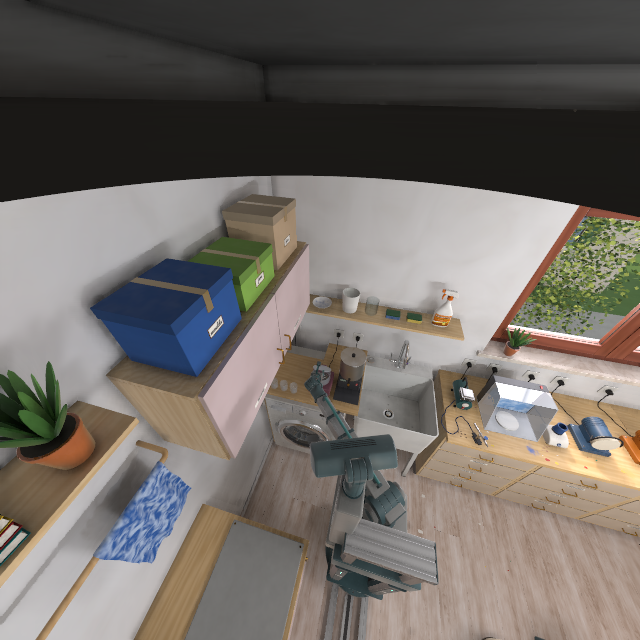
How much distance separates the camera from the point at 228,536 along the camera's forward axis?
1238 mm

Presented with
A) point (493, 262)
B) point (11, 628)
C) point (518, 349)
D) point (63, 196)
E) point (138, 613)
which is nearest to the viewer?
point (63, 196)

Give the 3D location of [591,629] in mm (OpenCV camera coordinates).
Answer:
(1733, 1976, 1594)

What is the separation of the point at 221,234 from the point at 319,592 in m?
2.340

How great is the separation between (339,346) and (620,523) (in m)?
2.399

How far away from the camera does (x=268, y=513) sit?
2011 mm

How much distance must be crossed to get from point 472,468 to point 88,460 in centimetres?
218.3

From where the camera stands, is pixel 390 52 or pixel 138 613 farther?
pixel 138 613

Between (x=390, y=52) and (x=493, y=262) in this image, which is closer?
(x=390, y=52)

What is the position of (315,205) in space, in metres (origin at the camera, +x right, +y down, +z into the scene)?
(-0.027, -0.677, 1.475)

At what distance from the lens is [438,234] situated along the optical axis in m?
1.406

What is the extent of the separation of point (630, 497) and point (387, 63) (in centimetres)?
291.3

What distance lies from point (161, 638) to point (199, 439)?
923 mm

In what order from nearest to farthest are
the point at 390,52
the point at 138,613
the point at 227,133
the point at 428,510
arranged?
the point at 227,133 → the point at 390,52 → the point at 138,613 → the point at 428,510

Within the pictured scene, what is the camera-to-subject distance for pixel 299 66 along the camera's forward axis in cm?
133.0

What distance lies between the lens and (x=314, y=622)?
159.4 centimetres

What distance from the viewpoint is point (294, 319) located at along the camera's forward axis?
135.5 cm

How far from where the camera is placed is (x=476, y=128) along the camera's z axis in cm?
5.7

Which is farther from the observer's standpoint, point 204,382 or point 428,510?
point 428,510

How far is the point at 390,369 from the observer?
2.052 m

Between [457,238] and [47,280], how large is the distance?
1.644 meters

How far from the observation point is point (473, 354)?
1880mm

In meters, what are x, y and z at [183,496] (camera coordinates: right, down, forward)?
(-0.515, 0.666, 0.943)
